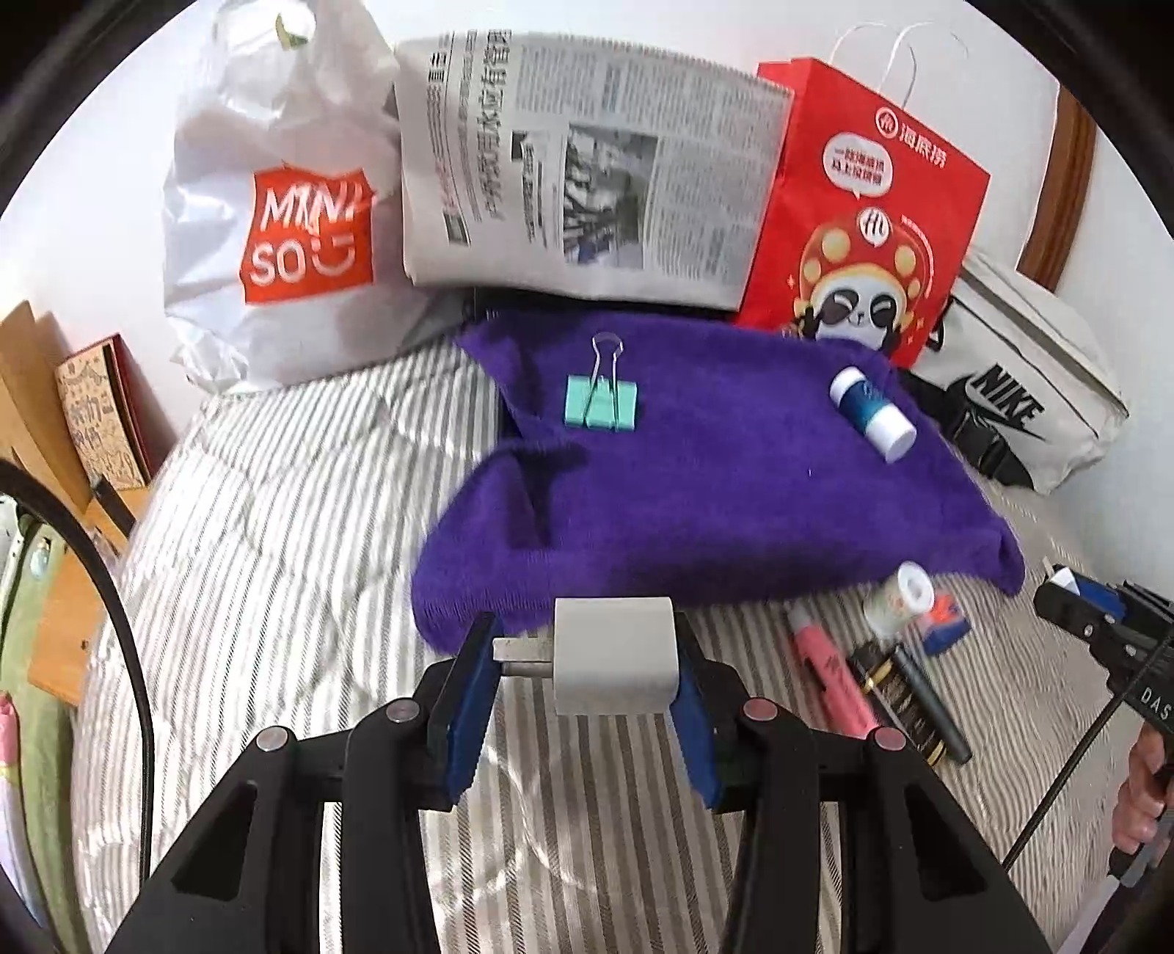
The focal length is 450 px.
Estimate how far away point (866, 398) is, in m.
0.284
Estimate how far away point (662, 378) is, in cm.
30.1
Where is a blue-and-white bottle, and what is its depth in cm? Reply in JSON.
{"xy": [874, 404], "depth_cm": 27.9}
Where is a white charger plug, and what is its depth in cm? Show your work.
Location: (613, 657)
Edge pixels: (553, 656), (678, 656)
Span in pixels = 678 − 553 = 125 px
Real span ≈ 2.8 cm
Depth = focal length × real span ÷ span in pixels = 450 × 2.8 ÷ 125 = 10.1 cm
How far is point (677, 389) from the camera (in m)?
0.297
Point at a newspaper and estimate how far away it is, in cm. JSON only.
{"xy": [580, 169], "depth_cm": 23.0}
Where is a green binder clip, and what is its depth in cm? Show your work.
Location: (602, 401)
Edge pixels: (567, 378), (635, 384)
Span in pixels = √((635 − 567)² + (384 − 378)²) = 68 px
Real span ≈ 4.0 cm
Depth = focal length × real span ÷ span in pixels = 450 × 4.0 ÷ 68 = 26.5 cm
